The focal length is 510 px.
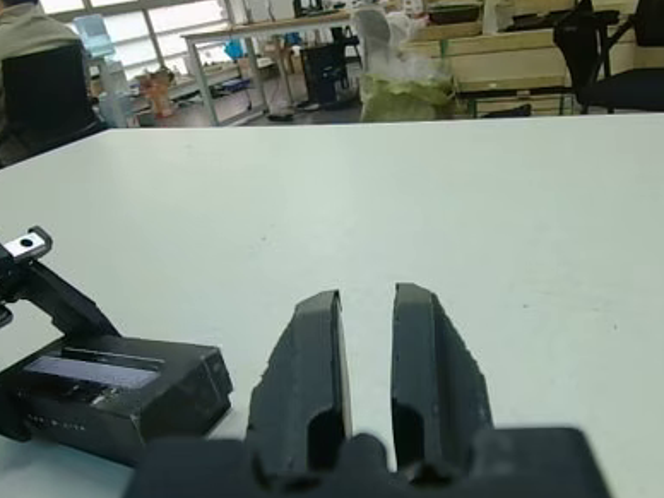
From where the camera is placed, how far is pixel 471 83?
267.3 centimetres

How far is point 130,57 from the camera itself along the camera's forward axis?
14.881 ft

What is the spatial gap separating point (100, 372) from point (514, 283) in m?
0.243

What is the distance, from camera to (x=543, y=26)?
242.5 cm

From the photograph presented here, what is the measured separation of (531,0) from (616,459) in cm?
287.0

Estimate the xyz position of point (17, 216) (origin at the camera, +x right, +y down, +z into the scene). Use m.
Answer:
(-0.375, -0.036, 0.655)

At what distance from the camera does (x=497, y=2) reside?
103.14 inches

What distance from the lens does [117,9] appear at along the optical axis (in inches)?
175.29

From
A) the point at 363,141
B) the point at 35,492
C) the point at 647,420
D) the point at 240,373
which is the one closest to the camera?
the point at 647,420

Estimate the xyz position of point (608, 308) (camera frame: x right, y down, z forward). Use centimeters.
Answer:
(15.7, 3.3, 27.5)

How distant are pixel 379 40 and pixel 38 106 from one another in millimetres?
1528

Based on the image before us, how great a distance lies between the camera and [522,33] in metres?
2.448

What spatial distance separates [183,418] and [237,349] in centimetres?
7.6

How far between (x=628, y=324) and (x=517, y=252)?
0.349 ft

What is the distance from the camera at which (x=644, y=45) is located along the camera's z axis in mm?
2132

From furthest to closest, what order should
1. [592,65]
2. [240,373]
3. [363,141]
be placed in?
[592,65] → [363,141] → [240,373]

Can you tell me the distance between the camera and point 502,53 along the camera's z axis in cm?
253.2

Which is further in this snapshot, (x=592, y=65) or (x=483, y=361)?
(x=592, y=65)

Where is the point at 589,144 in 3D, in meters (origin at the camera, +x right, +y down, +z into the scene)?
(0.282, -0.114, 0.554)

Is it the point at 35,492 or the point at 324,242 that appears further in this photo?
the point at 324,242

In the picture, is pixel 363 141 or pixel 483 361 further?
pixel 363 141

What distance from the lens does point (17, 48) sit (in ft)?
6.621

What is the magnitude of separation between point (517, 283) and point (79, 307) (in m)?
0.261
